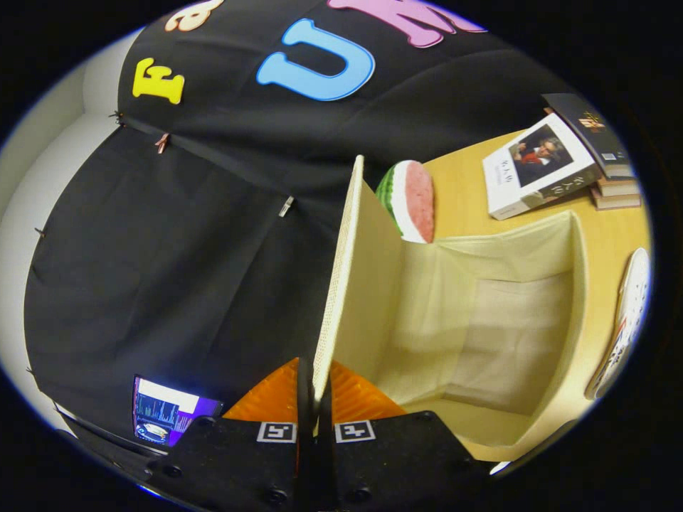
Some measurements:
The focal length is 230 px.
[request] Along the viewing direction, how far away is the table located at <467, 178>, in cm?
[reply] 52.1 centimetres
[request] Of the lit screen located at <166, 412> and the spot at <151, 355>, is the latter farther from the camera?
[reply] yes
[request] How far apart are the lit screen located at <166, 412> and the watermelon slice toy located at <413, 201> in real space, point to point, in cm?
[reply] 104.8 centimetres
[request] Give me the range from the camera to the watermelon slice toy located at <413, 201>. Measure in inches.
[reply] 20.3 inches
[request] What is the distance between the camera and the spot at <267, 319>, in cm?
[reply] 96.0 centimetres
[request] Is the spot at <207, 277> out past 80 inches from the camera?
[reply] no
